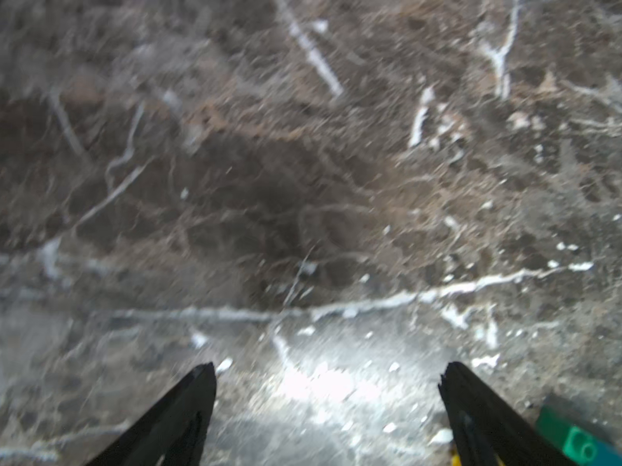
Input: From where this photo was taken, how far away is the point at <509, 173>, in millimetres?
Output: The z-distance from the camera to the point at <509, 173> is 167 mm.
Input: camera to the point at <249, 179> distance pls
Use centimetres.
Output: Seen from the camera, the point at <249, 179> lies at a depth of 15.5 cm.
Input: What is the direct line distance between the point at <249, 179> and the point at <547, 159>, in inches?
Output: The distance of the point at <249, 179> from the point at <547, 159> is about 7.8 in.
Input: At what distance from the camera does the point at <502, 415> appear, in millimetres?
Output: Along the camera's viewing axis, the point at <502, 415> is 66 mm out.
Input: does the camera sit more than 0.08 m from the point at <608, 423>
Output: Yes.
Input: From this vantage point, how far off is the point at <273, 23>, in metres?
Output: The range from the camera to the point at <273, 23> is 0.157 m.
